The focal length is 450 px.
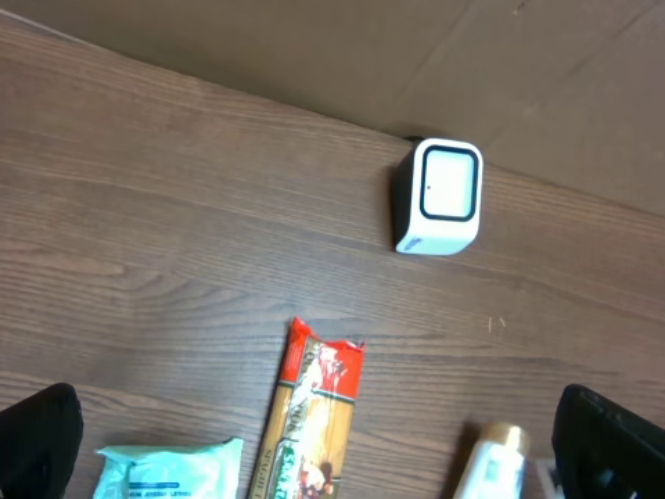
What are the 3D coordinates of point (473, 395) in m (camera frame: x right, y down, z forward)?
(0.167, 0.174, 0.541)

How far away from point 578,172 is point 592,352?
0.814 feet

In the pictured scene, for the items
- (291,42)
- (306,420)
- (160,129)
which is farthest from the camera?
(160,129)

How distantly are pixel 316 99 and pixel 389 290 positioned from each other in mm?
259

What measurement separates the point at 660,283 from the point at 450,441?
42.3 centimetres

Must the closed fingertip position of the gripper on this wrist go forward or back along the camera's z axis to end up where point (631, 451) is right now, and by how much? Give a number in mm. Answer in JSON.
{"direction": "back", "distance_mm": 24}

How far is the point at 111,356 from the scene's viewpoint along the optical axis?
1.439ft

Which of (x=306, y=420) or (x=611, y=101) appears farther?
(x=611, y=101)

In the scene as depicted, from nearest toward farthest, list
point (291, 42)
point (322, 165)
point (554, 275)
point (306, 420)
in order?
1. point (306, 420)
2. point (291, 42)
3. point (322, 165)
4. point (554, 275)

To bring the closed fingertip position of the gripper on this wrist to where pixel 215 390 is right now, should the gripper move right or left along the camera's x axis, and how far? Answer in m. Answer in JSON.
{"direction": "left", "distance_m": 0.116}

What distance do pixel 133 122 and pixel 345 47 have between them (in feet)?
0.85

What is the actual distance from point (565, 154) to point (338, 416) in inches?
17.81

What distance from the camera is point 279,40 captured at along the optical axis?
49.1cm

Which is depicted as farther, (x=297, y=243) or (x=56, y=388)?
(x=297, y=243)

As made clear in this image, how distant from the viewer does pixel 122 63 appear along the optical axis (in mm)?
535

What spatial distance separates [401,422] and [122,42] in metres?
0.55

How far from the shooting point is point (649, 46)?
43.4cm

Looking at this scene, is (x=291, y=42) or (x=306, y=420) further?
(x=291, y=42)

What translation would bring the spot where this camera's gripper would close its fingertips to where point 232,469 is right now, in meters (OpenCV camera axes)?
(-0.092, 0.179, 0.334)

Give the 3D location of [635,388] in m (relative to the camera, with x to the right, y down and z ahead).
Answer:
(0.404, 0.186, 0.613)

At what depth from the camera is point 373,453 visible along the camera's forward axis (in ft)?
1.60

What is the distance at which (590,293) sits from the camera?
639mm

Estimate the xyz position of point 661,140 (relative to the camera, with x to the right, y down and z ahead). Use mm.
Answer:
(398, -132, 558)

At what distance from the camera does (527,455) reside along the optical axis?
1.742 ft

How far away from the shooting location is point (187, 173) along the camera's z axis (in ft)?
1.70

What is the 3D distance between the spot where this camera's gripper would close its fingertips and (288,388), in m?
0.38

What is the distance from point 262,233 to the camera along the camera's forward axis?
20.59 inches
